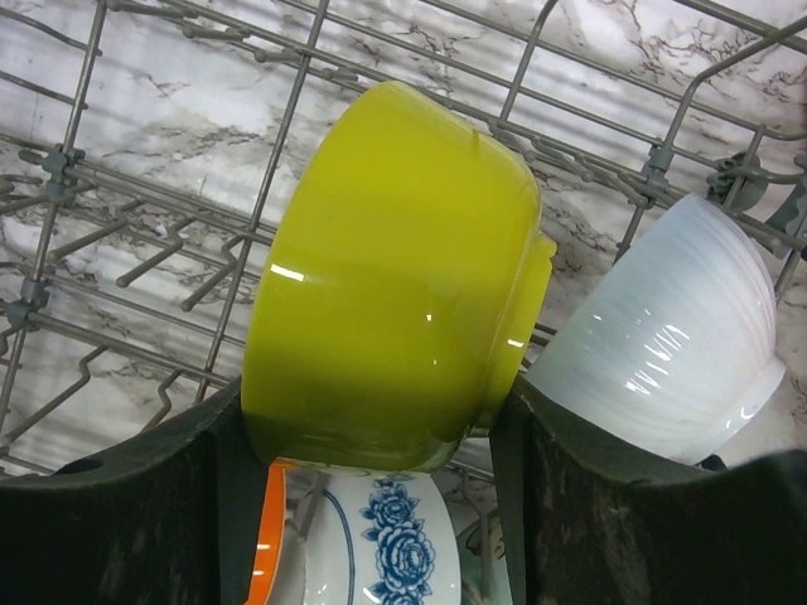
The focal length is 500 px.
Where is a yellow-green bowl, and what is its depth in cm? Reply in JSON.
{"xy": [401, 290], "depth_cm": 9.4}
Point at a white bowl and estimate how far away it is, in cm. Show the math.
Position in the image: (665, 359)
Edges: (604, 279), (760, 409)
Size in pixels = sqrt((760 - 604)^2 + (409 - 279)^2) = 203 px
Actual size: about 6.9 cm
Distance = focal length * actual size / size in pixels = 500 * 6.9 / 203 = 17.0 cm
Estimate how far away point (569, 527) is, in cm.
7.4
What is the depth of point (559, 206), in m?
0.31
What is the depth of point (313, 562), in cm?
20.9
